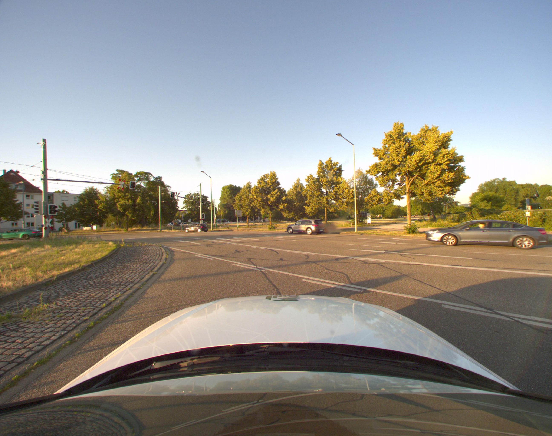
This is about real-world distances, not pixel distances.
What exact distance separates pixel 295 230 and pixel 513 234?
16.4m

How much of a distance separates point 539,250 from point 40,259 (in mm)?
21198

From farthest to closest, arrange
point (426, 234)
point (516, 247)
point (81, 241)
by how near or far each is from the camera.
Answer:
1. point (426, 234)
2. point (81, 241)
3. point (516, 247)

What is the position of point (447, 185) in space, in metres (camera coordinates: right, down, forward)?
(13.22, -2.40, 16.26)

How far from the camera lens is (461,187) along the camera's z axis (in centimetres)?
1881

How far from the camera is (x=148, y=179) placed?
46.9m

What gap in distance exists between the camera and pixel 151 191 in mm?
47652

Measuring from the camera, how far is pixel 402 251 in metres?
9.71

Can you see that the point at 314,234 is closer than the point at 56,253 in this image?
No

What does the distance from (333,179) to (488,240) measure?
54.6 ft

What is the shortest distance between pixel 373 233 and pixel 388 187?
17.5 feet

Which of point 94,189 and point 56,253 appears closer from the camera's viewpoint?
point 56,253

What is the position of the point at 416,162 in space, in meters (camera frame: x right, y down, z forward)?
(10.56, -4.12, 15.99)

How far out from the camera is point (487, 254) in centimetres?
863

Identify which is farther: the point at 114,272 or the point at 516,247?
the point at 516,247

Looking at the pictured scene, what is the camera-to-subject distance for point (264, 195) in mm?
33252

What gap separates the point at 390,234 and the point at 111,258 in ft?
63.7

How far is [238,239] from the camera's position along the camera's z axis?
17373 mm

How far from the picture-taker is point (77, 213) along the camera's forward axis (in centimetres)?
4627

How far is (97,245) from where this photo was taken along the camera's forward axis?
12.2m

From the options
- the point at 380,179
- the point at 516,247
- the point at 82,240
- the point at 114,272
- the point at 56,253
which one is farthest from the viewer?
the point at 380,179

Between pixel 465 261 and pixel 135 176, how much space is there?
5428 centimetres

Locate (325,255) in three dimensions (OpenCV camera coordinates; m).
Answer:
(1.94, 1.62, 8.84)
